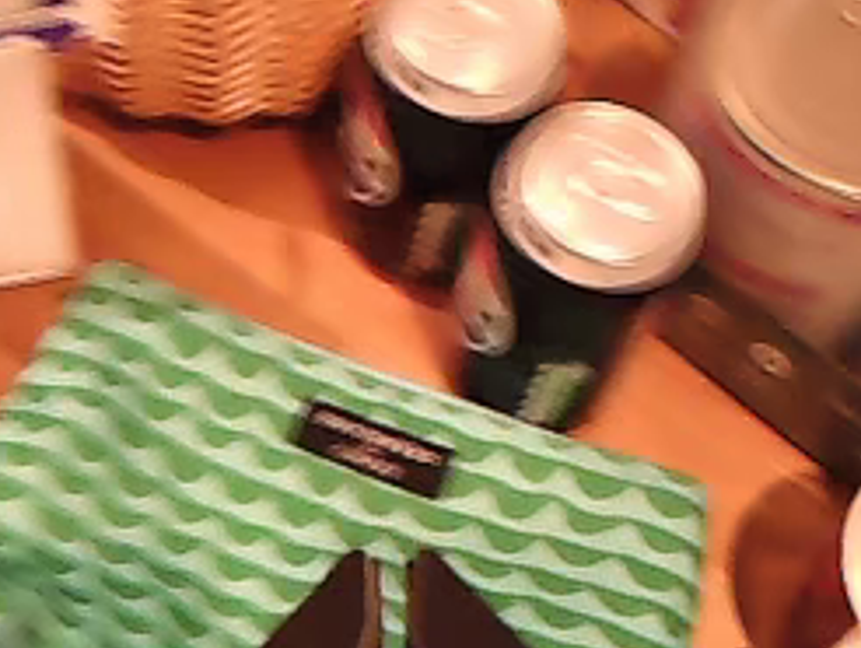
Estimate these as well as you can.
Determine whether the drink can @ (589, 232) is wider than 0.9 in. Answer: yes
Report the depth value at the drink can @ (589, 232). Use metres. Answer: 0.448 m
